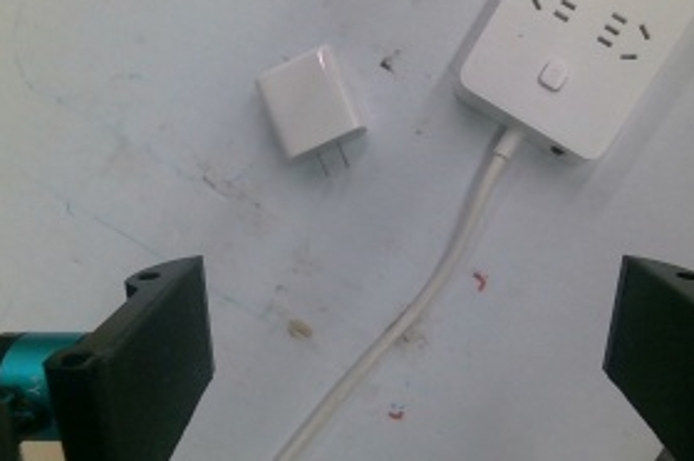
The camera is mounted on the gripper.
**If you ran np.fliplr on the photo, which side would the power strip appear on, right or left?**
Left.

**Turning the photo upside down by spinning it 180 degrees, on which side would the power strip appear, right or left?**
Left.

